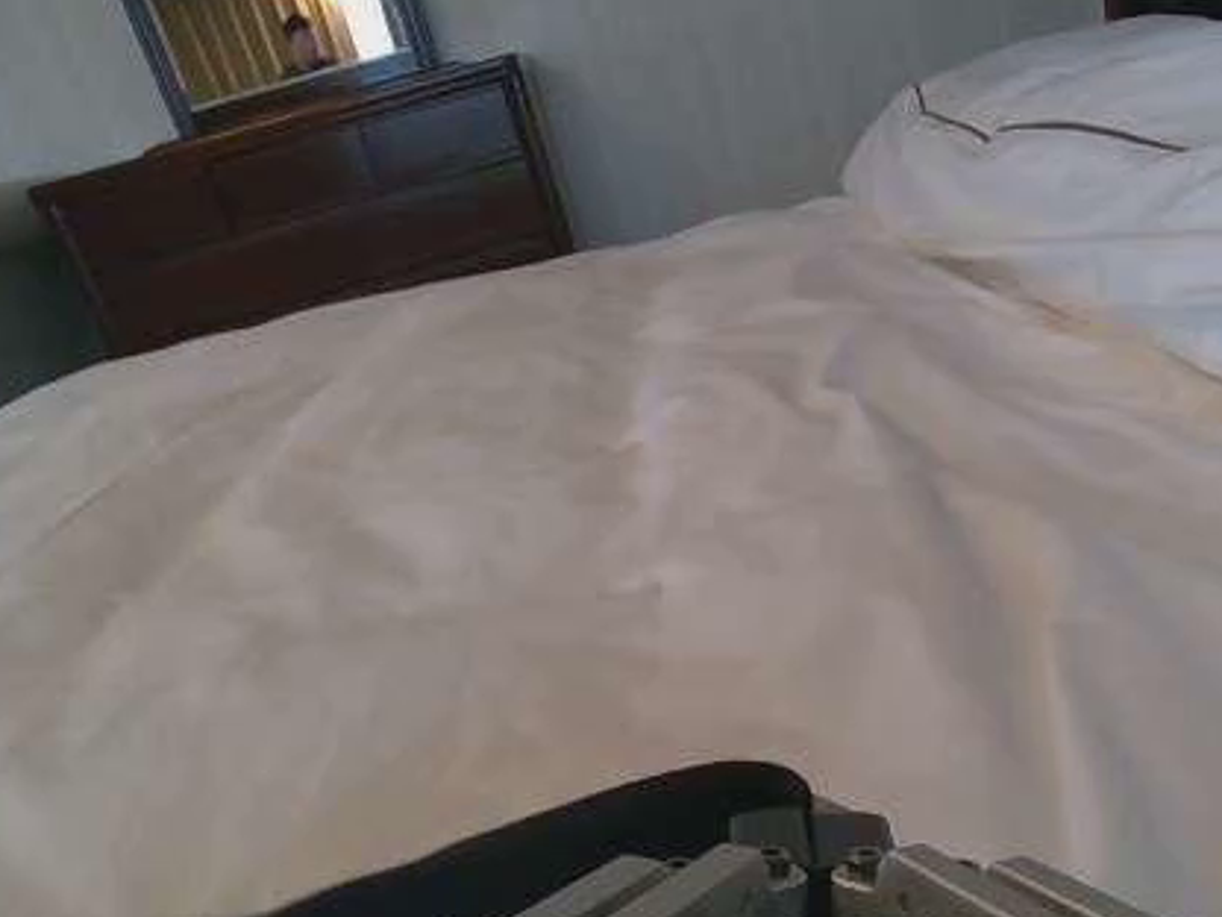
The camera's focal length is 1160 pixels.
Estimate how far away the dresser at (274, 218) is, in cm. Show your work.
Actual span ≈ 108.8 cm
Edges: (78, 268), (545, 151)
Span in the image = √((545 - 78)² + (268 - 151)²) = 481 px
Distance = focal length · actual span / span in the image = 1160 · 108.8 / 481 = 262.4 cm
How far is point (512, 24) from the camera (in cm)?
284.1
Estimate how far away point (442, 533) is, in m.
0.557
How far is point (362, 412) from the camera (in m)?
0.802
